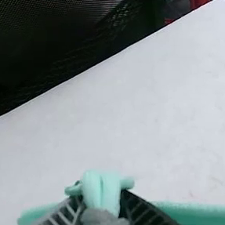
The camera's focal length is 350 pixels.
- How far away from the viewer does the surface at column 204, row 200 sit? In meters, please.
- 0.348 m
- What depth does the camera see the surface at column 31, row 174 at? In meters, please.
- 0.431 m
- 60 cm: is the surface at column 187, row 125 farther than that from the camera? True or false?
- False
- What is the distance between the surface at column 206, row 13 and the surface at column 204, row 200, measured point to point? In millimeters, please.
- 294 mm
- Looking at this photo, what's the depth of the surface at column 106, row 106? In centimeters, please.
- 46.5 cm
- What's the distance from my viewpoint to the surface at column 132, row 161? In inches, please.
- 15.8 in
